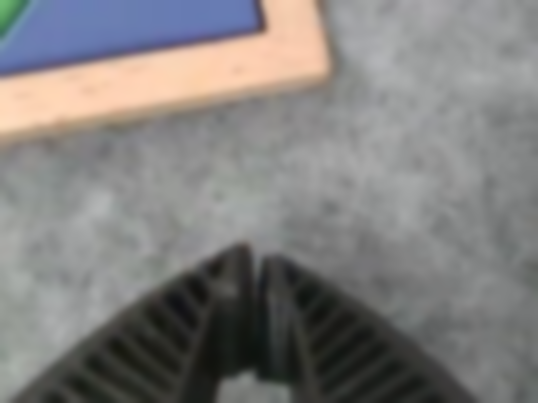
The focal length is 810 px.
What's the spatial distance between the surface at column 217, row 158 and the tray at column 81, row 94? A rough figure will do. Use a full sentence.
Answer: Between the surface at column 217, row 158 and the tray at column 81, row 94, the distance is 26 mm.
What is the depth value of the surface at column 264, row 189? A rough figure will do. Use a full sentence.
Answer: From where the picture was taken, the surface at column 264, row 189 is about 147 mm away.
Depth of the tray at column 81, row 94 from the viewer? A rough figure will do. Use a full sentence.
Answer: The distance between the lens and the tray at column 81, row 94 is 137 mm.
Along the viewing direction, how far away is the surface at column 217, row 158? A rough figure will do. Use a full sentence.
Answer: The camera is separated from the surface at column 217, row 158 by 146 mm.
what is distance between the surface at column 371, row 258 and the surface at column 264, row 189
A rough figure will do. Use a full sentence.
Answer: The segment joining the surface at column 371, row 258 and the surface at column 264, row 189 has a length of 23 mm.
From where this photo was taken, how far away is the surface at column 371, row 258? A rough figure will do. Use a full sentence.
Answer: By my estimate, the surface at column 371, row 258 is 147 mm from the camera.
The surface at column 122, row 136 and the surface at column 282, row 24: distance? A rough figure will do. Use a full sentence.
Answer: The distance from the surface at column 122, row 136 to the surface at column 282, row 24 is 35 mm.
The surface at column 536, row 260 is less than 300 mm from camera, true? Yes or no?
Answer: yes
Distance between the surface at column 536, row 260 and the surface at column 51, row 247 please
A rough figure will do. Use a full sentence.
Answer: Between the surface at column 536, row 260 and the surface at column 51, row 247, the distance is 87 mm.
